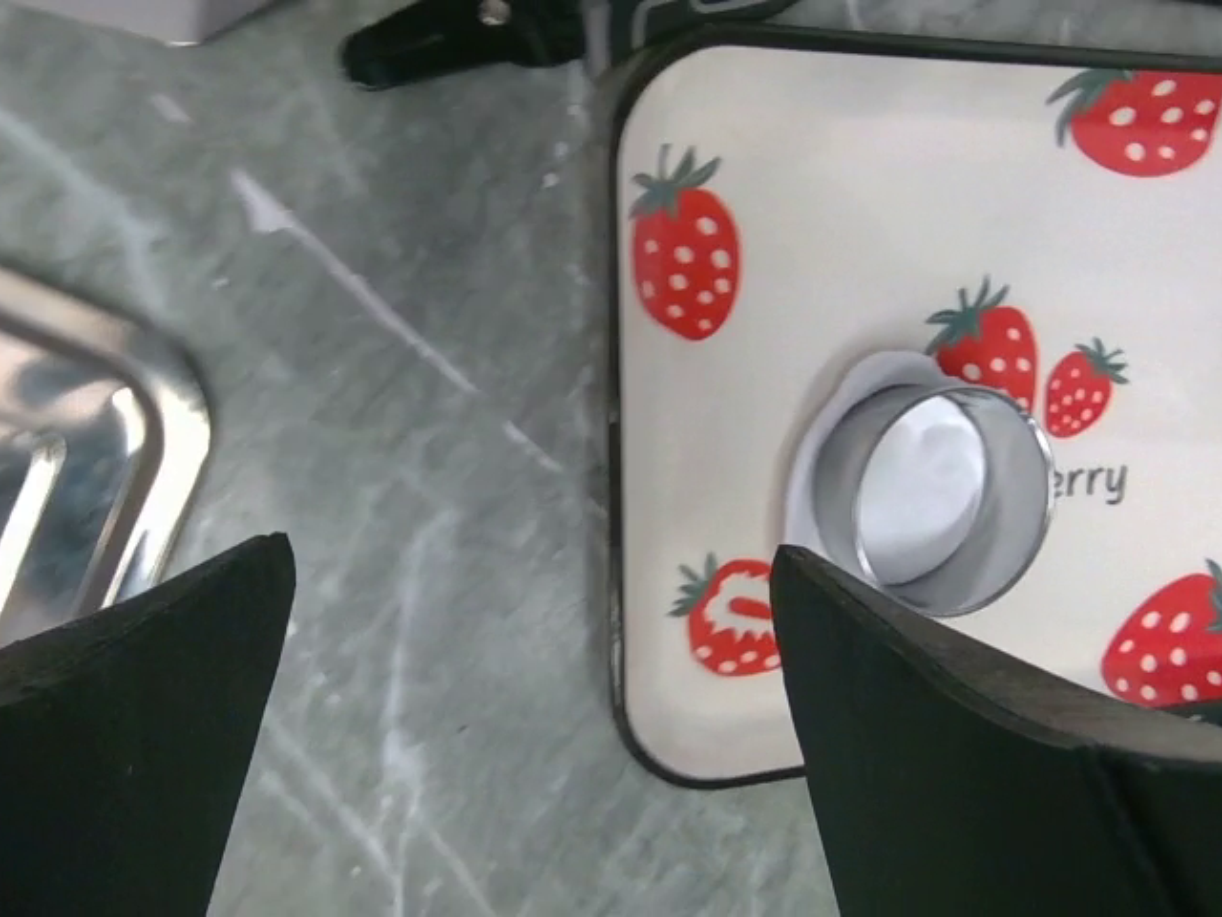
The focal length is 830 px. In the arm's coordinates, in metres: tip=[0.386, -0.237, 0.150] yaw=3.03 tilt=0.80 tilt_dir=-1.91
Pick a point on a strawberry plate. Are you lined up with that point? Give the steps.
Strawberry plate: at (1075, 220)
Spot straight below the gripper: (456, 471)
Gap right in the image ≈ 0.240 m
Gap up in the image ≈ 0.096 m
Image right, in the arm's axes = (cos(yaw), sin(yaw)) = (cos(3.03), sin(3.03)) = (-0.994, 0.111)
Image up, in the arm's axes = (-sin(yaw), cos(yaw)) = (-0.111, -0.994)
Move = gap right * image right + gap up * image up = 0.240 * (-0.994, 0.111) + 0.096 * (-0.111, -0.994) = (-0.249, -0.069) m
New position = tip + move = (0.386, -0.237) + (-0.249, -0.069) = (0.137, -0.306) m
Length of the move = sqrt((-0.249)^2 + (-0.069)^2) = 0.258 m
Lined up (within 0.02 m)? 0.258 >= 0.02, so no
